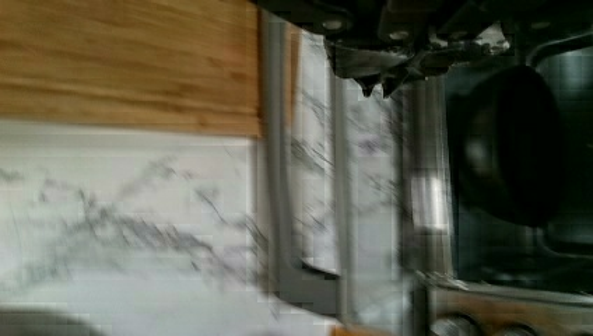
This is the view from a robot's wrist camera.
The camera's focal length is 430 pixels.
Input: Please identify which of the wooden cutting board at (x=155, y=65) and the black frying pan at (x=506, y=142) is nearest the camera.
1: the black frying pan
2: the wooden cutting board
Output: 2
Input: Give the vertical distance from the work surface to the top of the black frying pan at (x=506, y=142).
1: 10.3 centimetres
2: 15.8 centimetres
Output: 1
